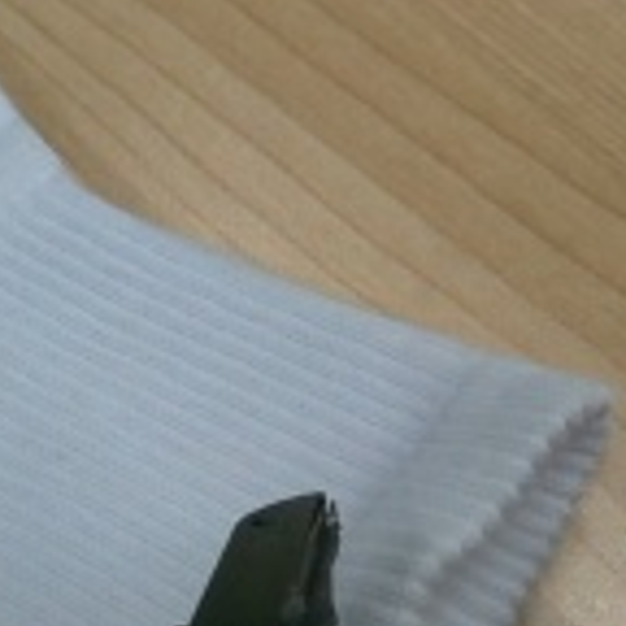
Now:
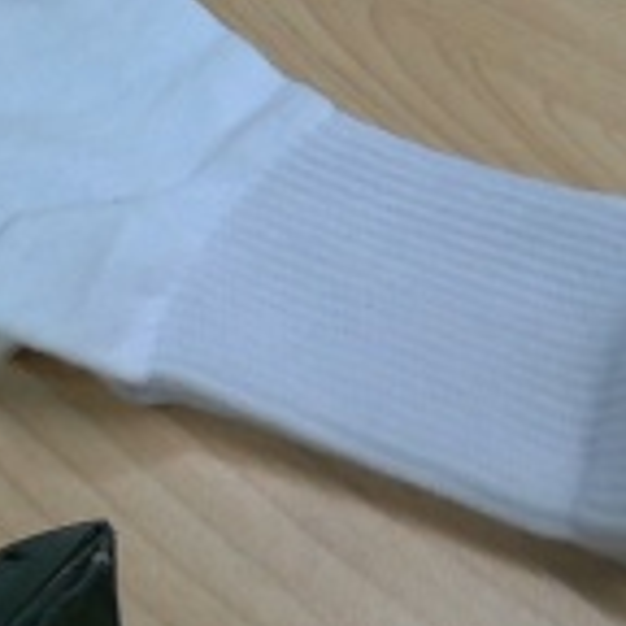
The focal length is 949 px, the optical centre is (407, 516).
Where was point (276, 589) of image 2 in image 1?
[480, 270]
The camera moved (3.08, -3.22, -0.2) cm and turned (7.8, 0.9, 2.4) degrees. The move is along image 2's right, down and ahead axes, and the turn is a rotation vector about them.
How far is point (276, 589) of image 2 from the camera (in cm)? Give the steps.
In image 1: (480, 270)
Lens distortion: small
Corrected for the turn = (480, 270) rotated by (-7.8, -0.9, -2.4) degrees = (456, 402)
Shift in y = 402 - 589 = -187 px
Pixels from centre = 402 - 516 = -114 px
Depth = (focal length * move down - pixels from centre * move ahead) / shift = (949 * (-3.22) - (-114) * (-0.2)) / (-187) = (-3055.78 - 22.8) / (-187) = -3078.58 / (-187) = 16.5 cm
